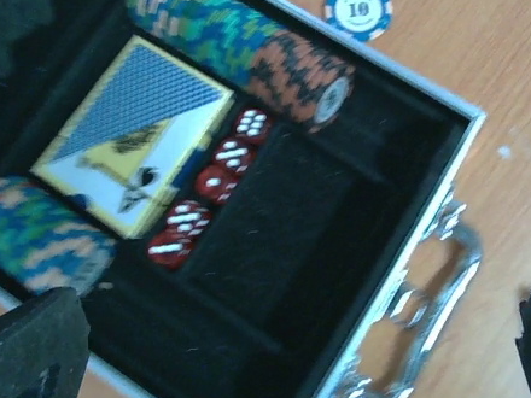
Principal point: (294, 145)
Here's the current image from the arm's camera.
1. where's the dice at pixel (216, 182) relative to the fingertips? xyz in cm, axes x right, y down, z forward
(-4.2, -1.5, 15.3)
2. Using the camera's axis convention (x right, y down, z forward), give the vector in cm that goes from the gripper's fingertips to the chip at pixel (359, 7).
(3.7, -11.7, 18.8)
